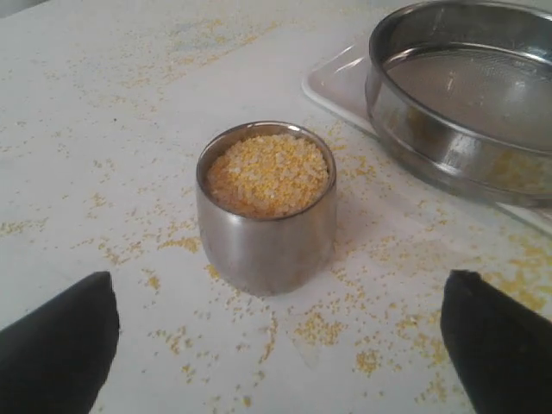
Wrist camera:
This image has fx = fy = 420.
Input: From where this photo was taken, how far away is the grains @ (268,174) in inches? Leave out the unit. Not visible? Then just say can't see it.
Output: 8.1
